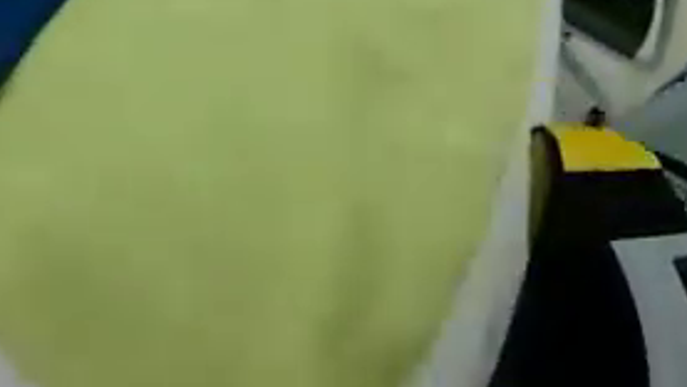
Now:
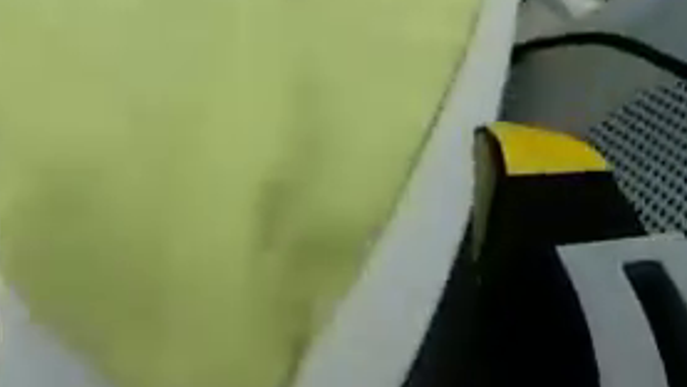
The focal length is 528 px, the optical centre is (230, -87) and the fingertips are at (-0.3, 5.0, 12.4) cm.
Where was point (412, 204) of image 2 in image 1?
[457, 322]
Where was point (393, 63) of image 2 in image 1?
[437, 180]
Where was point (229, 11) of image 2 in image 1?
[279, 139]
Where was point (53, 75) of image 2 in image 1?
[104, 213]
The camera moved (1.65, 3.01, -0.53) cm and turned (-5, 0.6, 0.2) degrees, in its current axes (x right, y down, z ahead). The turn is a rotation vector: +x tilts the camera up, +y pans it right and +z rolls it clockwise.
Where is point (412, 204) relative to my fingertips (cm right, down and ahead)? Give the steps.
Same point in image 1: (457, 322)
Lens distortion: too large to triangulate
Estimated depth ≈ 13.9 cm
Right of the camera ≈ 5.7 cm
Down from the camera ≈ 9.1 cm
From the fingertips = (right, down, depth) - fingertips = (5.7, 9.1, 13.9) - (-0.3, 5.0, 12.4) = (6.0, 4.1, 1.5) cm
Between the fingers? no
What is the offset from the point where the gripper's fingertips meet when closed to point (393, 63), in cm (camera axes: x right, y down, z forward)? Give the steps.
Same point in image 1: (437, 180)
Lens distortion: too large to triangulate
Estimated depth ≈ 18.1 cm
Right of the camera ≈ 5.9 cm
Down from the camera ≈ 5.5 cm
From the fingertips = (right, down, depth) - fingertips = (5.9, 5.5, 18.1) - (-0.3, 5.0, 12.4) = (6.2, 0.5, 5.7) cm
Between the fingers? no
